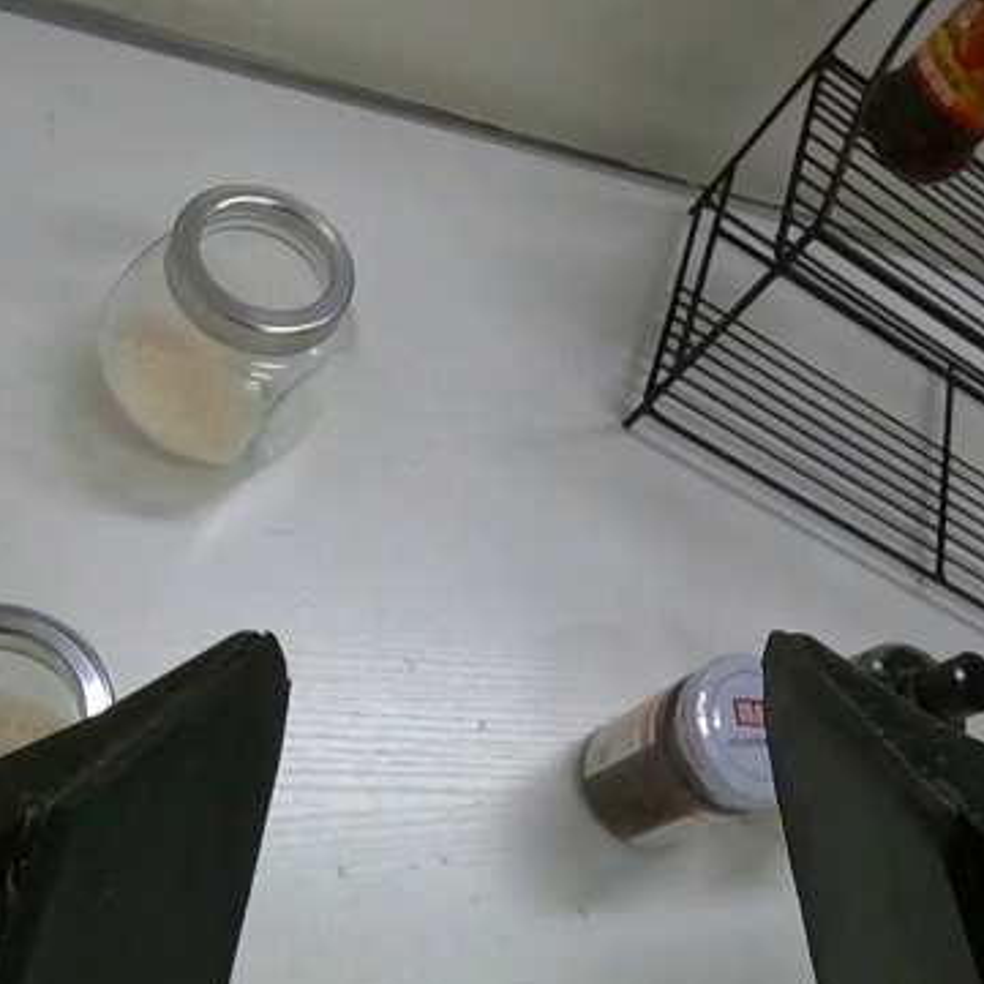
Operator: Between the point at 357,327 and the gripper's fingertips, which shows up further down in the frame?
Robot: The gripper's fingertips
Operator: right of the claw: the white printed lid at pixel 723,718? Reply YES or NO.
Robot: YES
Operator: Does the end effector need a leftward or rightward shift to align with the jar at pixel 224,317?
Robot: Left
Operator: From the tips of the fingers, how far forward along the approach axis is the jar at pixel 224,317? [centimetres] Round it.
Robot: 22 cm
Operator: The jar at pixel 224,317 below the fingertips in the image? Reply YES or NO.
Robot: NO
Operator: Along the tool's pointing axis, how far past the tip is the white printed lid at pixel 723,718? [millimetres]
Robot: 125 mm
